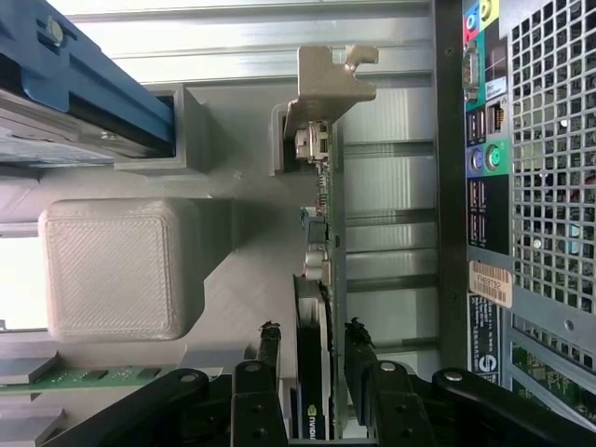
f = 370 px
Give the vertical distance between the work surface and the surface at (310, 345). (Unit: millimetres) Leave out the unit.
78
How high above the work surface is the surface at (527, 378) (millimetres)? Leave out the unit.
40
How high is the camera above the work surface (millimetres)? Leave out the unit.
213
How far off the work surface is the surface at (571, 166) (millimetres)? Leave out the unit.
91
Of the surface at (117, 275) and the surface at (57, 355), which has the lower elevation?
surface at (57, 355)
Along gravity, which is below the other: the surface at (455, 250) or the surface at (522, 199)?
surface at (455, 250)
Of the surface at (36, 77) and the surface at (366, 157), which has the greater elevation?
surface at (36, 77)
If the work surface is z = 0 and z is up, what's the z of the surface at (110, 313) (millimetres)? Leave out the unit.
142
